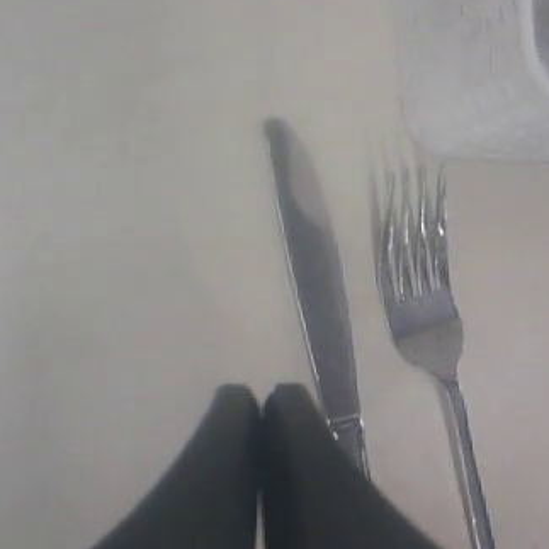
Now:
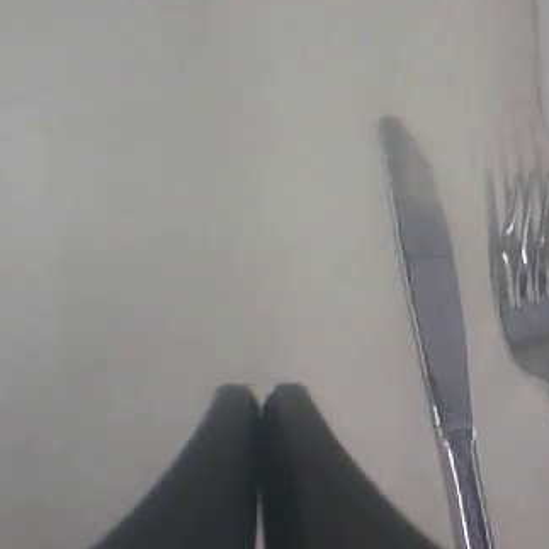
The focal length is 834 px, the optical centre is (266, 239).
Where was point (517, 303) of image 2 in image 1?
[401, 297]
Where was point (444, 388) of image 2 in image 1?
[330, 379]
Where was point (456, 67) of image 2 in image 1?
[337, 73]
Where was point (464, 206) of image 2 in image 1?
[348, 205]
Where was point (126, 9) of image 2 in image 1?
[10, 20]
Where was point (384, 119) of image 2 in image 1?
[271, 121]
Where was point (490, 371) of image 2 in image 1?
[376, 363]
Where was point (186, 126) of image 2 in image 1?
[72, 133]
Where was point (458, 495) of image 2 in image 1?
hidden
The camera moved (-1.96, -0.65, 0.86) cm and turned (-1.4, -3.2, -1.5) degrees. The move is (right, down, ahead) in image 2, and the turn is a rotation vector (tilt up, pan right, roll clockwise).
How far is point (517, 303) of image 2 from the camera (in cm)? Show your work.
In image 1: (401, 297)
Lens distortion: small
Without the rotation = (401, 297) rotated by (1.4, 3.2, 1.5) degrees = (448, 281)
Disparity in x = 448 − 517 = -69 px
Pixels from centre = 448 − 266 = 182 px
Depth = (focal length × move right − pixels from centre × move ahead) / disparity = (834 × (-1.96) − 182 × 0.86) / (-69) = (-1634.64 − 156.52) / (-69) = -1791.16 / (-69) = 26.0 cm
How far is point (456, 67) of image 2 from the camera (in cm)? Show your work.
In image 1: (337, 73)
Lens distortion: small
Without the rotation = (337, 73) rotated by (1.4, 3.2, 1.5) degrees = (389, 53)
Disparity in x = 389 − 456 = -67 px
Pixels from centre = 389 − 266 = 123 px
Depth = (focal length × move right − pixels from centre × move ahead) / disparity = (834 × (-1.96) − 123 × 0.86) / (-67) = (-1634.64 − 105.78) / (-67) = -1740.42 / (-67) = 26.0 cm
